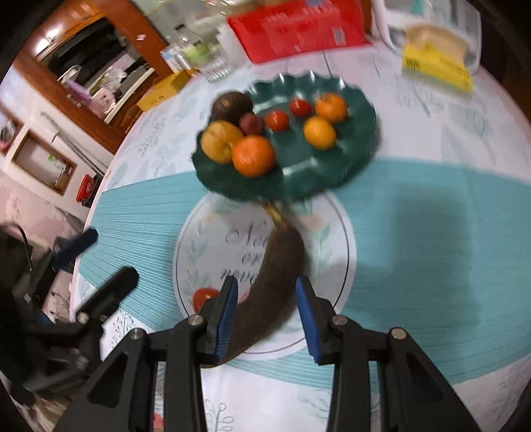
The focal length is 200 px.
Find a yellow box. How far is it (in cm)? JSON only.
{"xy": [168, 87], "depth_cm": 44.9}
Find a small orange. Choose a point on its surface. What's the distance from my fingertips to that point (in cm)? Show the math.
Where the fingertips would meet: pixel (268, 284), depth ~ 12.9 cm
Small orange: pixel (253, 153), depth ~ 19.5 cm
Ahead = object depth - fingertip depth = 19.5 - 12.9 = 6.6 cm
Right of the fingertips ~ -1.4 cm
Down from the fingertips ~ -11.2 cm
Straight-line distance = sqrt(ahead**2 + right**2 + down**2) = sqrt(6.6**2 + (-1.4)**2 + (-11.2)**2) = 13.1 cm
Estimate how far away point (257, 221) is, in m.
0.209
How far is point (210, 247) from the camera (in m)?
0.218
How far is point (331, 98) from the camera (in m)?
0.191
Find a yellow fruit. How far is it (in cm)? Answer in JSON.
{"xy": [319, 132], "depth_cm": 18.8}
